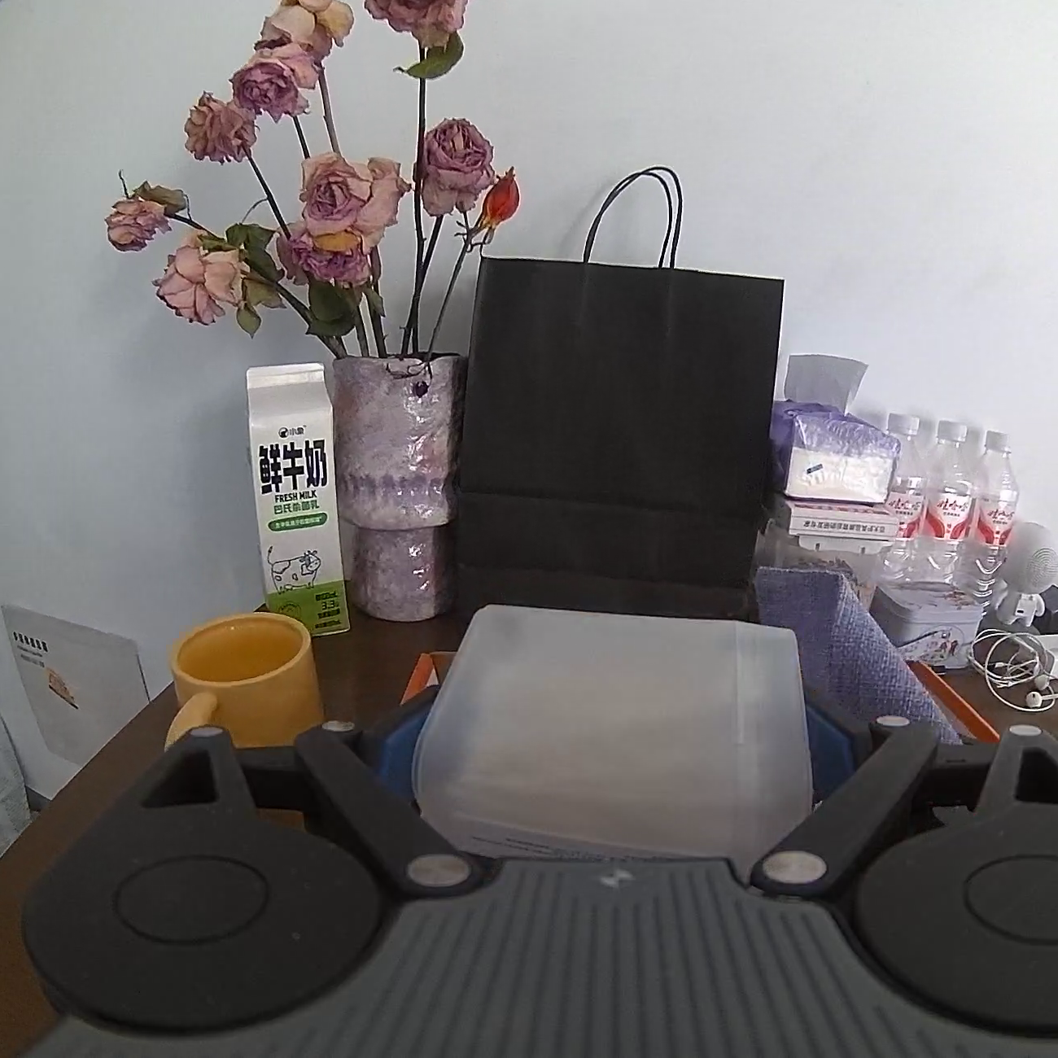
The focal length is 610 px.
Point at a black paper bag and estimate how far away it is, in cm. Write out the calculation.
Location: (622, 432)
Opposite edges: (469, 379), (769, 407)
Apparent size = √((769 − 469)² + (407 − 379)²) = 301 px
True size ≈ 24.5 cm
Depth = focal length × true size / apparent size = 610 × 24.5 / 301 = 49.7 cm
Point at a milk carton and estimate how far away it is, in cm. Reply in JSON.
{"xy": [297, 505], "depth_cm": 44.8}
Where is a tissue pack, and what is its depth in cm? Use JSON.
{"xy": [838, 456], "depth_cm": 46.3}
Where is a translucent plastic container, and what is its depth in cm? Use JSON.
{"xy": [614, 701], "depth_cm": 12.1}
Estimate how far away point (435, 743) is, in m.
0.11
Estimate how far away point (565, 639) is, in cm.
13.6
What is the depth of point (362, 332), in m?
0.45
